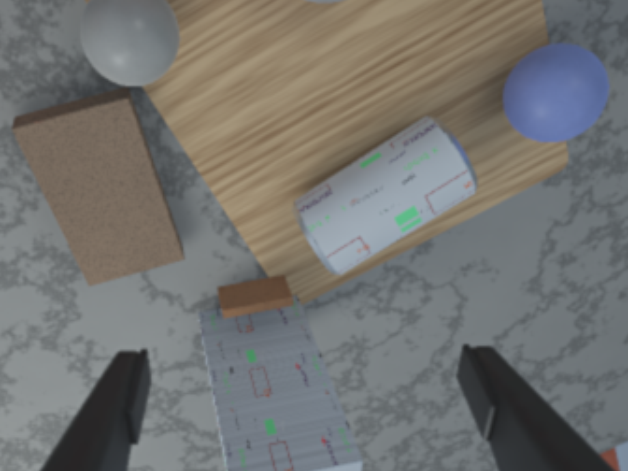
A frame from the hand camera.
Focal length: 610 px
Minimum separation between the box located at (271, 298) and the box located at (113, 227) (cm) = 5.2
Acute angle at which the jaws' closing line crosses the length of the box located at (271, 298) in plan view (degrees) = 4
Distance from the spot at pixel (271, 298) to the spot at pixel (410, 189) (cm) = 14.5
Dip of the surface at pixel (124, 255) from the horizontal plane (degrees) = 0
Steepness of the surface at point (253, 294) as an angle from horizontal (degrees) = 89
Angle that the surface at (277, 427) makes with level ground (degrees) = 90
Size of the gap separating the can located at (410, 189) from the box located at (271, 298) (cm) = 4.1
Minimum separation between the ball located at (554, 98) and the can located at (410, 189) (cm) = 4.3
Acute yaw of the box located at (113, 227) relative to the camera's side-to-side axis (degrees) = 82
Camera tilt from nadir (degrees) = 38
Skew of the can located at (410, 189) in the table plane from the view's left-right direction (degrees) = 29
